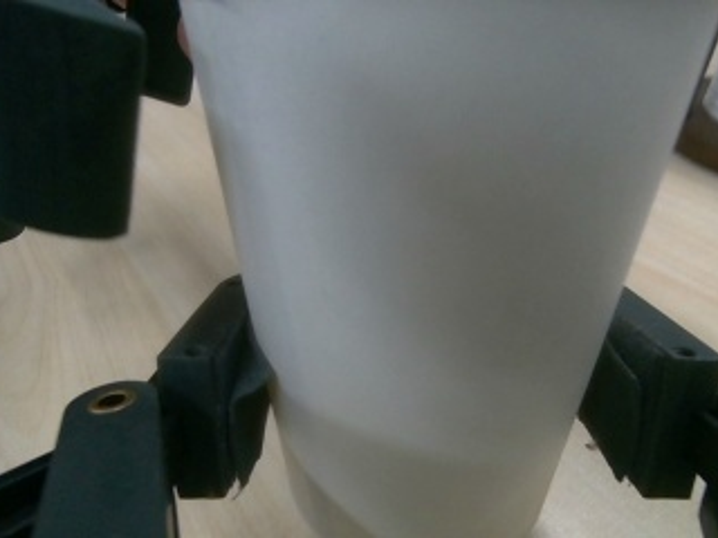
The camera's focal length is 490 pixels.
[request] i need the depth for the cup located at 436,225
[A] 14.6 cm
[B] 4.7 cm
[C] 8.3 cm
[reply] B
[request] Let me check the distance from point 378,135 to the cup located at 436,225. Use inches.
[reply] 0.4 in
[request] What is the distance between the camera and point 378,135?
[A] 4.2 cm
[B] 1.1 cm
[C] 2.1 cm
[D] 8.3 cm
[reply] A
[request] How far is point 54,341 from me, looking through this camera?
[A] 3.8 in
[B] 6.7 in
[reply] B
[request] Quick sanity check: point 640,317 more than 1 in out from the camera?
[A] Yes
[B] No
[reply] A
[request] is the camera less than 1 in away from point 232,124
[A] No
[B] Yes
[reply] A
